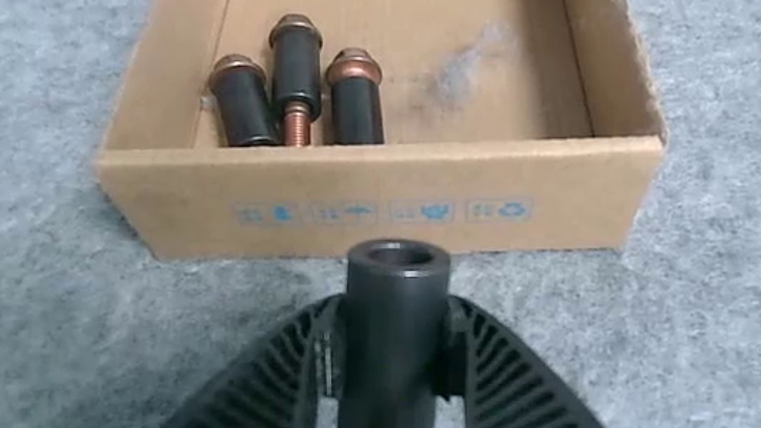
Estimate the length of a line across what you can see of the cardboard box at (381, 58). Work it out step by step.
Real size ≈ 15.4 cm
Edge pixels: (128, 66), (642, 50)
Size in pixels = √((642 − 128)² + (66 − 50)²) = 514 px
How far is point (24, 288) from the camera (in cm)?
20.3
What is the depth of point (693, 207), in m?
0.216
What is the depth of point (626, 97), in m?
0.200
